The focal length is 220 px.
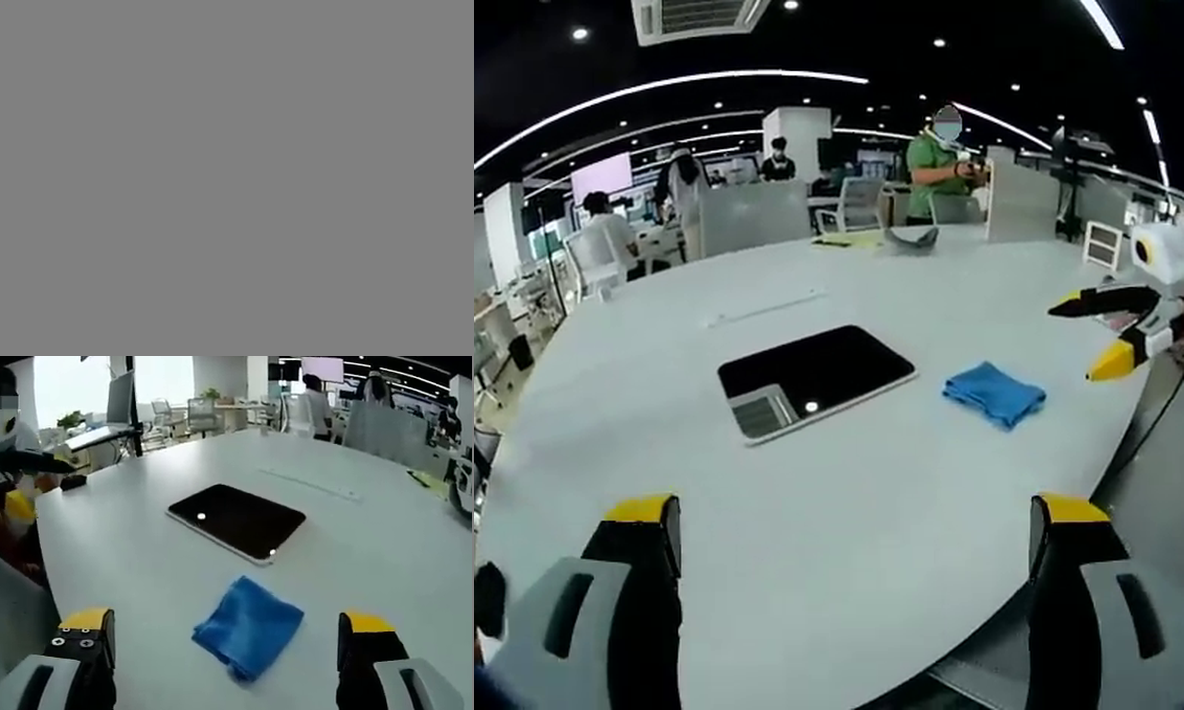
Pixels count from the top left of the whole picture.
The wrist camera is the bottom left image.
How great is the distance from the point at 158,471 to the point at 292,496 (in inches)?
15.55

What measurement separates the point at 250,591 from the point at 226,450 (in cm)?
66.9

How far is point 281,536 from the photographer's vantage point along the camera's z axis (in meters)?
0.352

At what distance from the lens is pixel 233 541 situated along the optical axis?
0.343 meters

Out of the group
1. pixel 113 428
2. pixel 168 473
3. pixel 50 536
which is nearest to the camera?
pixel 50 536

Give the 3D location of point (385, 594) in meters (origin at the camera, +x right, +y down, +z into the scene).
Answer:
(0.212, 0.090, 0.252)

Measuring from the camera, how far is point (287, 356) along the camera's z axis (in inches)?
211.95

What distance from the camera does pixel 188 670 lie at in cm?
18.3

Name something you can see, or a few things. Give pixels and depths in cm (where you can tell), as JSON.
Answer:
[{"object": "mirror", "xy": [236, 519]}, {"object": "cloth", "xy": [248, 625], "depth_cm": 20.9}]

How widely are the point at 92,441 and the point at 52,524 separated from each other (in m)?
0.442

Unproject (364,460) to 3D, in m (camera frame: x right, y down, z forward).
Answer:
(0.546, -0.288, 0.778)

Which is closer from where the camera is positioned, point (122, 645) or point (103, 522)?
point (122, 645)

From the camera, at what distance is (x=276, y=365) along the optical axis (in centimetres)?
328.8

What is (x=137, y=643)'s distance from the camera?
0.659 ft

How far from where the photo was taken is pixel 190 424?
3472 millimetres

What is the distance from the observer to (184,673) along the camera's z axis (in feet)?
0.591

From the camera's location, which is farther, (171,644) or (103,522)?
(103,522)

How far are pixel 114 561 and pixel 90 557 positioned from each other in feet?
0.168
